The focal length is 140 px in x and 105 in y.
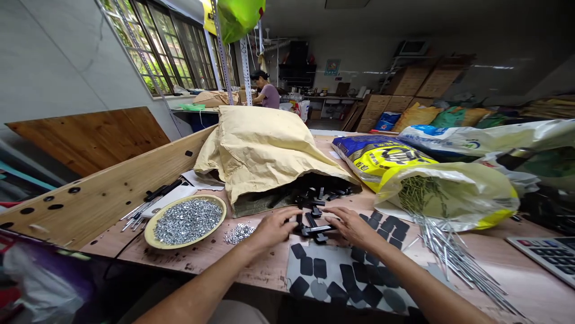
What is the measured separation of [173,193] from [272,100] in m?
1.731

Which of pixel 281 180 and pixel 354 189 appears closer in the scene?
pixel 281 180

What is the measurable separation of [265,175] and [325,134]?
2.711 feet

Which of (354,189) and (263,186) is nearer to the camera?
(263,186)

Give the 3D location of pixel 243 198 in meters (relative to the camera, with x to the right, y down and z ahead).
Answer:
(-0.127, 0.171, 0.480)

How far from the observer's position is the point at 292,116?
71.5cm

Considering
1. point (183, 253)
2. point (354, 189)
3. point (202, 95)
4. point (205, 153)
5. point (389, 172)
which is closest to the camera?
point (183, 253)

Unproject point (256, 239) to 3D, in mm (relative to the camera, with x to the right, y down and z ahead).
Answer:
(-47, 198, 268)

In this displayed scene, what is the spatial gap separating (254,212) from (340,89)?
12.922 ft

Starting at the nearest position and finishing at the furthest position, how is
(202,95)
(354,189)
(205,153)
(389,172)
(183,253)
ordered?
(183,253) < (389,172) < (354,189) < (205,153) < (202,95)

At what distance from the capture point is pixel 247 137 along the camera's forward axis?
56.7 cm

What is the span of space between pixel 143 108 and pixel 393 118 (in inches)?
113.77

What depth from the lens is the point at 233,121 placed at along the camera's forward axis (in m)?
0.603

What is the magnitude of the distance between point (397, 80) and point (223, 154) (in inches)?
112.00

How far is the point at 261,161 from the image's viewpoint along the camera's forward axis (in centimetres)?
48.1

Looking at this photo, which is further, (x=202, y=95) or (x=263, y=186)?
(x=202, y=95)

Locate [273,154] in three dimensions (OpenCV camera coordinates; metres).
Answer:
(-0.024, -0.025, 0.465)

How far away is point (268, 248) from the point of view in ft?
0.891

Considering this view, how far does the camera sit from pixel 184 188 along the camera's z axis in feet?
1.606

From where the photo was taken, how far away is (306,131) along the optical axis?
25.04 inches

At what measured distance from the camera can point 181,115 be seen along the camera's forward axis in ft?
5.888

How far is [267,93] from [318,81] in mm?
2355

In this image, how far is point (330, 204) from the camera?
460 millimetres
